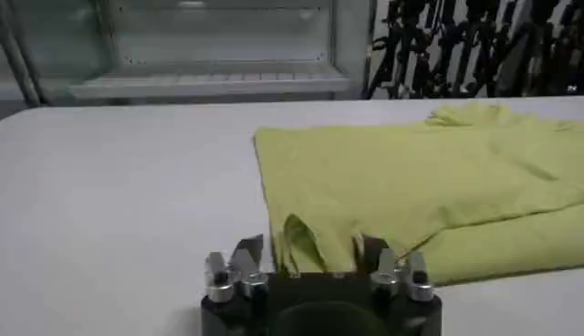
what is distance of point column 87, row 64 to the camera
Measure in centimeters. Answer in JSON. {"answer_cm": 106.0}
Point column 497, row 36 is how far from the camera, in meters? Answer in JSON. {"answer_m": 1.282}
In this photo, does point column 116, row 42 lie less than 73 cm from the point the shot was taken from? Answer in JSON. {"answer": false}
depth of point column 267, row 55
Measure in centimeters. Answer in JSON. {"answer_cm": 129.3}
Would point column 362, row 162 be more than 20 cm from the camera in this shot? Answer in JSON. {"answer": true}
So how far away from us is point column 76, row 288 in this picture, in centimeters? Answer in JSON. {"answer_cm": 19.3}
